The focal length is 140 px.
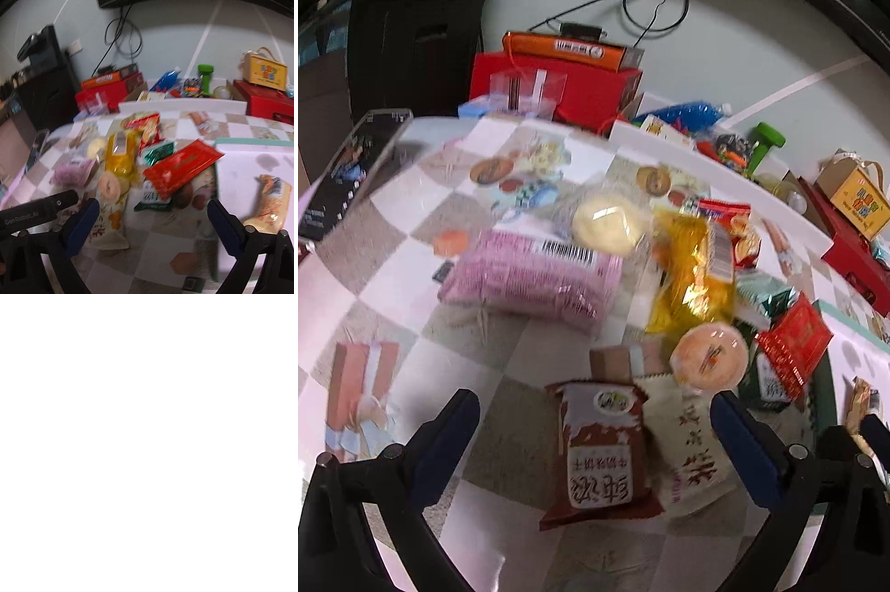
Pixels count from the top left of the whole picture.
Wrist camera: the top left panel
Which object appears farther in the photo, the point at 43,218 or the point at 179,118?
the point at 179,118

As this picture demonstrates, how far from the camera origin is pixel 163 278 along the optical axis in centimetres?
10.5

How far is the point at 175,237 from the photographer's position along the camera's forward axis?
146 mm

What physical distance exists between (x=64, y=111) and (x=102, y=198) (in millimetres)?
587

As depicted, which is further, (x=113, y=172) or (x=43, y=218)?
(x=113, y=172)

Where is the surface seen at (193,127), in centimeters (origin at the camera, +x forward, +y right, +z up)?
(30.9, 10.8, 4.7)

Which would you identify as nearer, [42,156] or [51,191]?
[51,191]

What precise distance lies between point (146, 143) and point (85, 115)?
413mm

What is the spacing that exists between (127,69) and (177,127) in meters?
0.426

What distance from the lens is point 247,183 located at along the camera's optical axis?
174 mm

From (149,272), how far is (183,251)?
0.049m

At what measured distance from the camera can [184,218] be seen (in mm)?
164

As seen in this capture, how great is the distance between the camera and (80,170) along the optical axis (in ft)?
0.793

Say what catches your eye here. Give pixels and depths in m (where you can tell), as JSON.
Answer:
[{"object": "beige snack bag", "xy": [267, 203], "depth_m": 0.108}, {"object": "green bottle", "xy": [205, 77], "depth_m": 0.533}, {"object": "yellow carton", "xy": [265, 72]}, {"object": "red packet", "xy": [181, 167], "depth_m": 0.190}, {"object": "green packet", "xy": [153, 197], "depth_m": 0.176}, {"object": "tray", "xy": [263, 147], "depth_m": 0.206}]

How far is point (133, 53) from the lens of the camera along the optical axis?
0.593 metres

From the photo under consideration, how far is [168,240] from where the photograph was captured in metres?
0.145

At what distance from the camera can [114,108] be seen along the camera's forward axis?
0.597 m

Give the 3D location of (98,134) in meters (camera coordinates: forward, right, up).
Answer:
(0.382, -0.140, 0.039)
